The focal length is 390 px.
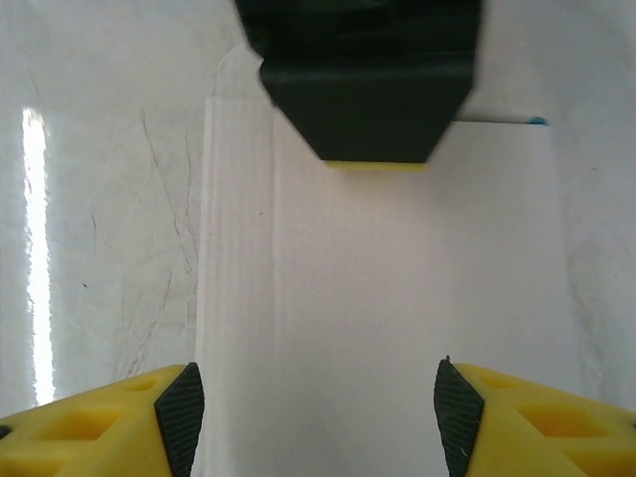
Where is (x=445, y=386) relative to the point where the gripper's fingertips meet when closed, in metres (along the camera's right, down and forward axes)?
(0.028, -0.002, -0.005)

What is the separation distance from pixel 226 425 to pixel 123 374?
0.158ft

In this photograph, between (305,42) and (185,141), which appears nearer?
(305,42)

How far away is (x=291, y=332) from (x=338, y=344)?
22mm

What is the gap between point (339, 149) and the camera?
0.13 m

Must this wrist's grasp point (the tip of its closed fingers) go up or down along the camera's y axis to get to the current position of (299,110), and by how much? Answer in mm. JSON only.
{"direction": "up", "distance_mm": 74}

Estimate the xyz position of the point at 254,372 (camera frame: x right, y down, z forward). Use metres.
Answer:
(-0.026, 0.058, 0.170)

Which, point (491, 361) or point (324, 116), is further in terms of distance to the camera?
point (491, 361)

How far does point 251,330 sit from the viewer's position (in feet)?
0.57

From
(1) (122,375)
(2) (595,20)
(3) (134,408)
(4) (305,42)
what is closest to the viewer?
(3) (134,408)

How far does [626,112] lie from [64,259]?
307 millimetres

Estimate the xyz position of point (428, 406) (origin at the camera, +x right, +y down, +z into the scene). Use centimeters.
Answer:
(5.4, 7.8, 18.0)

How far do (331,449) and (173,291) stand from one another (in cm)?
9.8

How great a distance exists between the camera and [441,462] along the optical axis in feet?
0.58

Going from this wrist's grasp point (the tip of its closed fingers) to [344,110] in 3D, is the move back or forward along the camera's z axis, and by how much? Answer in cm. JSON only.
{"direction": "forward", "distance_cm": 2.1}

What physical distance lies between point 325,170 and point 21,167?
5.30 inches

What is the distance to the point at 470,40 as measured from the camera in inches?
3.67

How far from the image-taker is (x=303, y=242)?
0.18 meters

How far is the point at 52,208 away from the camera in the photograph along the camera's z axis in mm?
167

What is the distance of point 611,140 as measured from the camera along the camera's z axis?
0.22 metres

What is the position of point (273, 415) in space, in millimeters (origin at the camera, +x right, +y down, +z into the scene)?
(-17, 76, 169)

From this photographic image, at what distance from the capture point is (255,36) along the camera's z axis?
0.342 feet

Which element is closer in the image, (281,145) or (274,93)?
(274,93)

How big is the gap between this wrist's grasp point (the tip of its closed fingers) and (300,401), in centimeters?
8.7

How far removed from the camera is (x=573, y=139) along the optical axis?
0.713ft

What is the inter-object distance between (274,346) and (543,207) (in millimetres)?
158

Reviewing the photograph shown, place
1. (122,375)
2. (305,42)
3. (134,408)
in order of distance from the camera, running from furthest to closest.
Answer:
(122,375), (305,42), (134,408)
